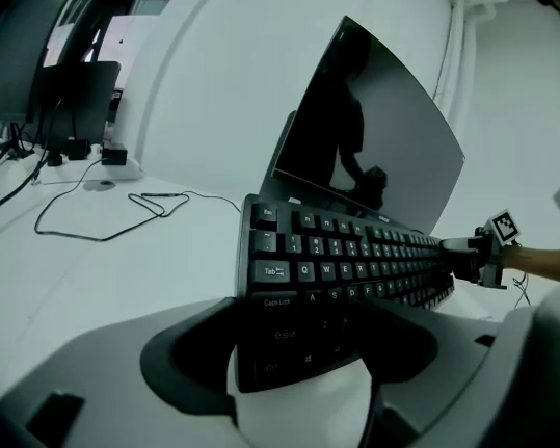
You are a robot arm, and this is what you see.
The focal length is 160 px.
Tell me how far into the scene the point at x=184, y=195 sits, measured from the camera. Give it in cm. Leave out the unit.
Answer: 31.9
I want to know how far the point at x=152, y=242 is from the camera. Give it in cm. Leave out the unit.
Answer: 17.4
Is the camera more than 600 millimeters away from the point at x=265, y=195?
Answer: nope
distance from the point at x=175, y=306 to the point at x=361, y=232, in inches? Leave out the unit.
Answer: 7.3
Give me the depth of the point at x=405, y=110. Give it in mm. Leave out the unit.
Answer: 244
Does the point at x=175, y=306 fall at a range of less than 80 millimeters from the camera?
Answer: nope
